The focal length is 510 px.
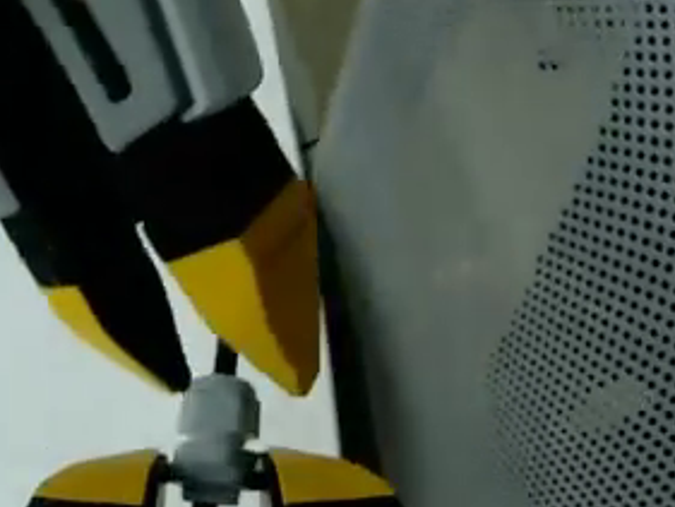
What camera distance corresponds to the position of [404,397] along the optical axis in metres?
0.25

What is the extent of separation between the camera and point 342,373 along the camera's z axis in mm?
269

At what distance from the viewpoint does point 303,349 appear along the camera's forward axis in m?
0.10

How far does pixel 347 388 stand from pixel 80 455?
6.20 inches

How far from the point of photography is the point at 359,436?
0.25m

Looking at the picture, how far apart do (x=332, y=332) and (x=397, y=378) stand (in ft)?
0.15

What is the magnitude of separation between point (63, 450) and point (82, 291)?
0.681 feet

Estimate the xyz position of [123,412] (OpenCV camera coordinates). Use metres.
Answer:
(-0.117, 0.092, 0.260)

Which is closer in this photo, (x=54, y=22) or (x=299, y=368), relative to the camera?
(x=54, y=22)

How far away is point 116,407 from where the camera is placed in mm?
262

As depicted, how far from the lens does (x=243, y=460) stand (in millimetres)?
110

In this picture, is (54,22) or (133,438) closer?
(54,22)

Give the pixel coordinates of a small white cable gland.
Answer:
(214, 438)

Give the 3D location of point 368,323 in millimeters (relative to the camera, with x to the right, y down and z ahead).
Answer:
(17, 37, 270)

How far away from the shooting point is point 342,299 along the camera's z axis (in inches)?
11.18

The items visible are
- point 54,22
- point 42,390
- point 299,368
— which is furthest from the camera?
point 42,390

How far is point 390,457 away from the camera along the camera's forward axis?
0.798 ft

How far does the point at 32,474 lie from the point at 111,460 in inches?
8.67
